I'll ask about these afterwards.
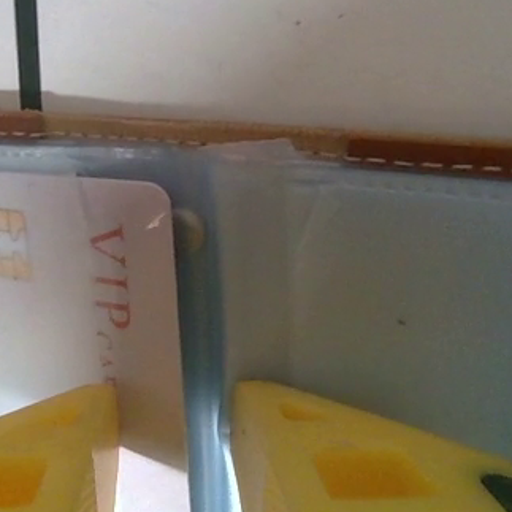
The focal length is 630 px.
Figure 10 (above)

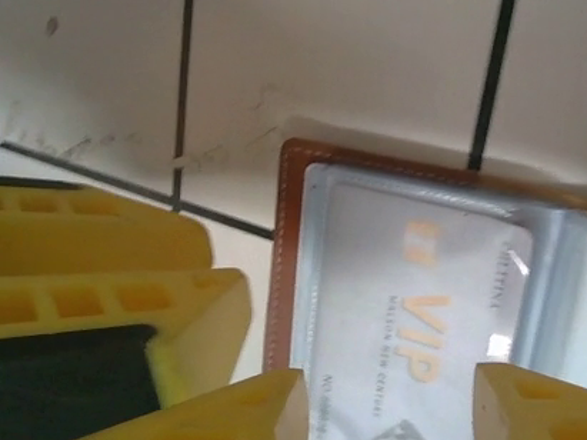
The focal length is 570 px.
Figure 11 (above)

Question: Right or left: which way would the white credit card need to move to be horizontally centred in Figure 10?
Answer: right

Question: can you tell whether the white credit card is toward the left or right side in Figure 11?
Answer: right

